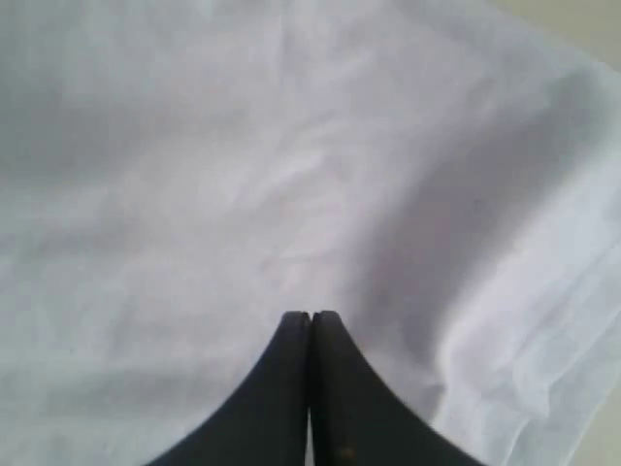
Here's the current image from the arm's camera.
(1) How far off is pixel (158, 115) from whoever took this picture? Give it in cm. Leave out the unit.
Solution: 19
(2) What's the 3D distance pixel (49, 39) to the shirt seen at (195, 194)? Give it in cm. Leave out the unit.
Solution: 8
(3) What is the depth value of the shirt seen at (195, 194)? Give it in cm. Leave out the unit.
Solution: 19
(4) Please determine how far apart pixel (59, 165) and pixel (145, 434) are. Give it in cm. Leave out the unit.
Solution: 12
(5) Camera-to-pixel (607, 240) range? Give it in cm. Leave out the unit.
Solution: 19
